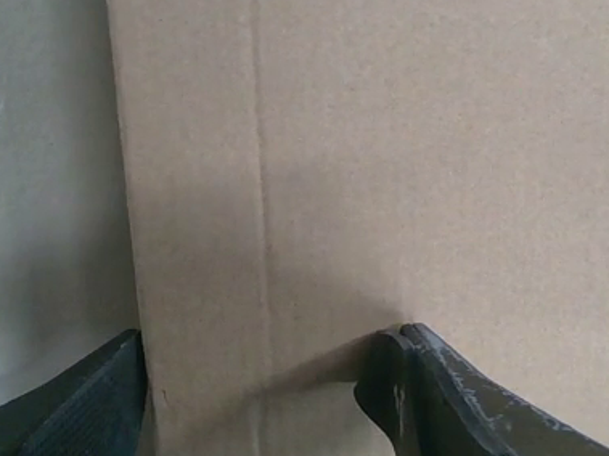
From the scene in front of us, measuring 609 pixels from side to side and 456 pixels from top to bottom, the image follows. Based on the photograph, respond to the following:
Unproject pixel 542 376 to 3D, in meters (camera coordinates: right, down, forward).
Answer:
(0.054, 0.034, 0.156)

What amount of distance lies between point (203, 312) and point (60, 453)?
0.136ft

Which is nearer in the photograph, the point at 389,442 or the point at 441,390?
the point at 441,390

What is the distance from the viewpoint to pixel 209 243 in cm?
13.3

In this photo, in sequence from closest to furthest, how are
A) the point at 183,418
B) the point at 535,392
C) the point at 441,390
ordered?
the point at 441,390 < the point at 183,418 < the point at 535,392

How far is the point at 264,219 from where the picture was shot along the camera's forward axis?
0.444 feet

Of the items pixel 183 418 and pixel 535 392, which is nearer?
pixel 183 418

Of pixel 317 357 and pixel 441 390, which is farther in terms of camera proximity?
pixel 317 357

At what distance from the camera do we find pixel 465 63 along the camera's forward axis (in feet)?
0.456

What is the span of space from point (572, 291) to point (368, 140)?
5.9 centimetres

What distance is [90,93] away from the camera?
6.93 inches

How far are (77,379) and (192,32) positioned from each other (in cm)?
6.3

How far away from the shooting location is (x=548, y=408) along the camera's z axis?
6.23 inches

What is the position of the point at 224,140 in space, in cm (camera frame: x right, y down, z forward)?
(-1.5, -1.6, 13.0)

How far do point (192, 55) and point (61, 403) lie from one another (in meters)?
0.064

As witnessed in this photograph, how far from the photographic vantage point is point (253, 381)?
0.141 m

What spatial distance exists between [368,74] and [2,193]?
9.1cm

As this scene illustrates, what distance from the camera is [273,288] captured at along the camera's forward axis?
13.9cm

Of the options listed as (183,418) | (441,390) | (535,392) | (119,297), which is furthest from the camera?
(119,297)

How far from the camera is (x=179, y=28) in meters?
0.124

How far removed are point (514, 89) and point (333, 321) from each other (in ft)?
0.201

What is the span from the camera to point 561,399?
0.158 metres

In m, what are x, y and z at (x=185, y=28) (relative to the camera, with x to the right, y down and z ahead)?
(-0.021, -0.036, 0.124)
